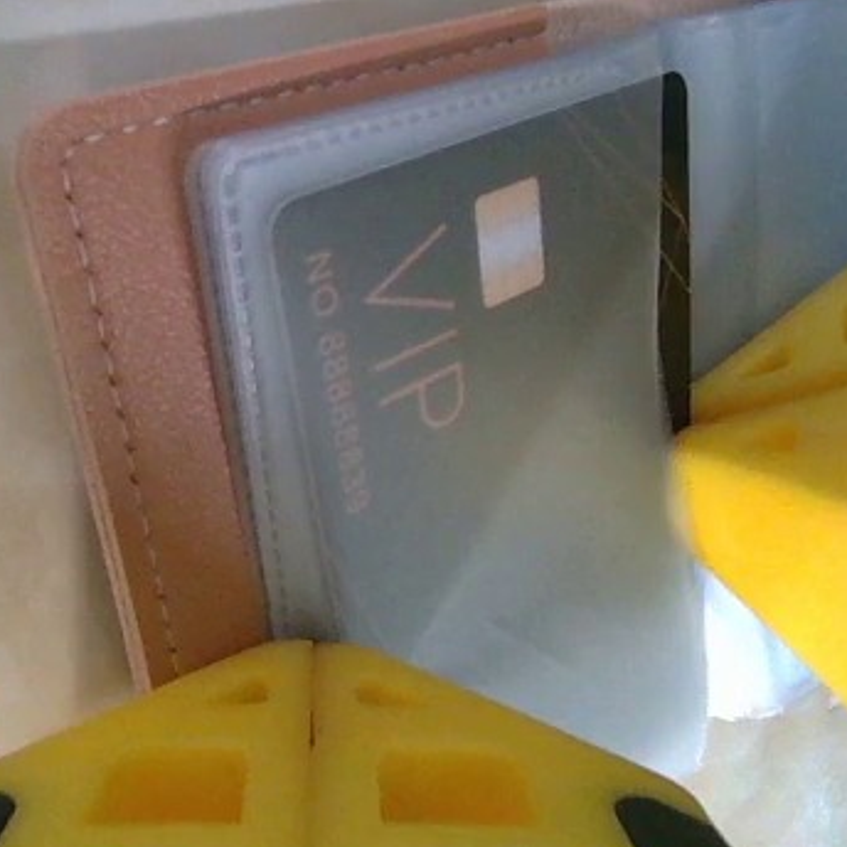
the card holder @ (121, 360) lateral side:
left
